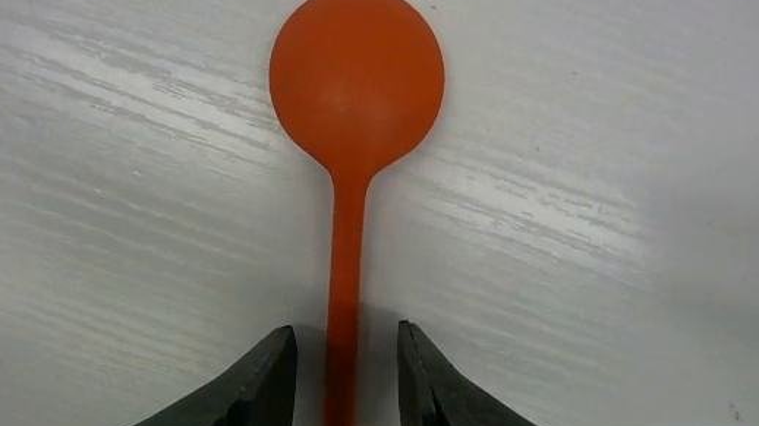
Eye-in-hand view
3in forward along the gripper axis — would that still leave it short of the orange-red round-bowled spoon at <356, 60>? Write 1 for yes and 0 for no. 0
